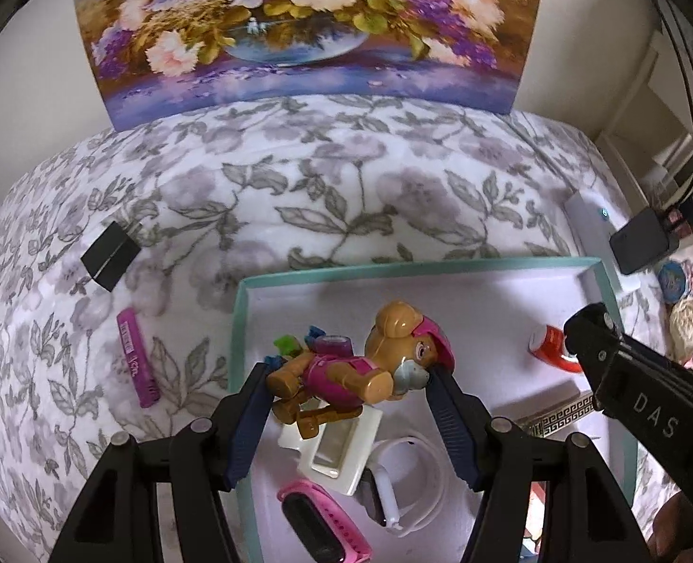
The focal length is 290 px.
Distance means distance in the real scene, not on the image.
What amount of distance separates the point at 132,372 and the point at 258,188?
184mm

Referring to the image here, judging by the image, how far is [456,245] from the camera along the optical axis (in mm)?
217

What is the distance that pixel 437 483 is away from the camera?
0.445ft

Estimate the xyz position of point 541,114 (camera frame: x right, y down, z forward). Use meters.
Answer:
(0.314, -0.275, 0.336)

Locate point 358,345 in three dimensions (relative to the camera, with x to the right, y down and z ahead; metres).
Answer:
(0.008, 0.041, 0.183)

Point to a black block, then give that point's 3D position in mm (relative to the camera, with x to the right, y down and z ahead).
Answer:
(110,254), at (-200, -26, 187)

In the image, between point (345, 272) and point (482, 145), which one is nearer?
point (345, 272)

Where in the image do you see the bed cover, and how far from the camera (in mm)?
(329, 190), 238 mm

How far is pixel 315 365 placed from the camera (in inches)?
4.27

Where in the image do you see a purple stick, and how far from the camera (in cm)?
[137, 358], 16.9 cm

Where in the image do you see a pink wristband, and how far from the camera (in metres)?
(326, 532), 0.097 metres

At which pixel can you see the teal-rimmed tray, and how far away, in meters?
(237, 328), 0.163 meters

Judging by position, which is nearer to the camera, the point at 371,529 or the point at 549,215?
the point at 371,529

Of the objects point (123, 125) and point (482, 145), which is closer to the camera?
point (482, 145)

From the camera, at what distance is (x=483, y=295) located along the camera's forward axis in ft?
0.646

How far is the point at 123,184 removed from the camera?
25.7cm

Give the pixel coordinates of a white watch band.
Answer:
(421, 480)

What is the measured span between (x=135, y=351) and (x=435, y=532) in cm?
24.6

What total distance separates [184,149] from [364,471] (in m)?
0.349

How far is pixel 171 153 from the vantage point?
272 mm

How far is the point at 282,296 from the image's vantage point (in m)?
0.192

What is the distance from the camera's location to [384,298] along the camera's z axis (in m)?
0.195

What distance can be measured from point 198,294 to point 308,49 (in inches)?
11.48
